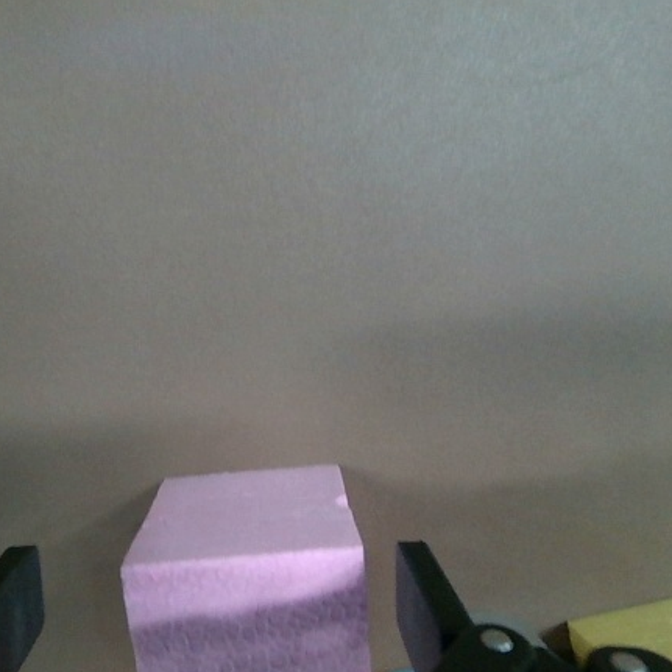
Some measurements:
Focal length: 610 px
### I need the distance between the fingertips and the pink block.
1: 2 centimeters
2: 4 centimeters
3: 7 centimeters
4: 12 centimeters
1: 2 centimeters

